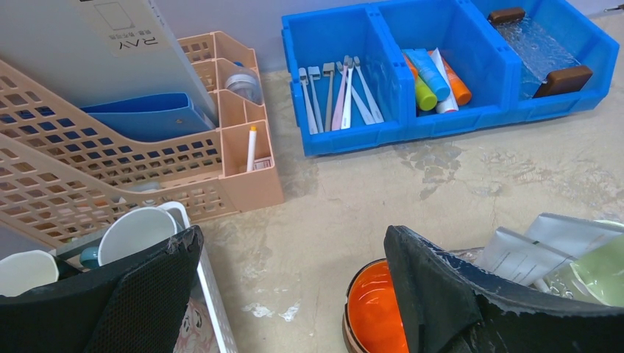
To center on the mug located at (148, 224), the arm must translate left.
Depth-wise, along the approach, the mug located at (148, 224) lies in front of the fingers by twelve centimetres.
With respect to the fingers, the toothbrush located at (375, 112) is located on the right.
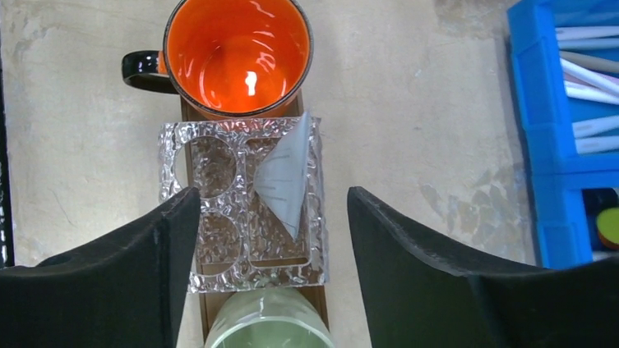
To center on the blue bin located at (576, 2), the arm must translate right.
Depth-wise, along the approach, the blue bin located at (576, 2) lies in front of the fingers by twenty centimetres.
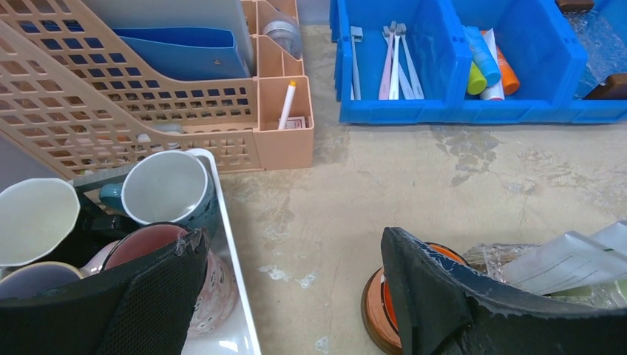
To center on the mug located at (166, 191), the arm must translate left.
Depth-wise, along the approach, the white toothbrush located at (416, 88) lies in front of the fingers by thirty-six centimetres.
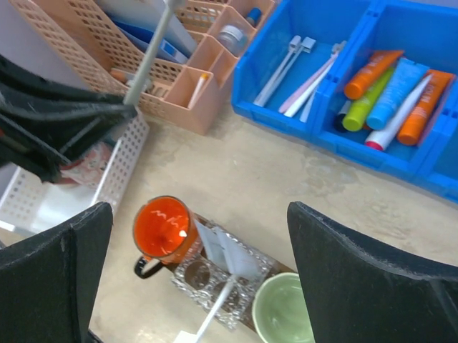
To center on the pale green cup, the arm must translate right.
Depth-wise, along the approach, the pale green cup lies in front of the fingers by four centimetres.
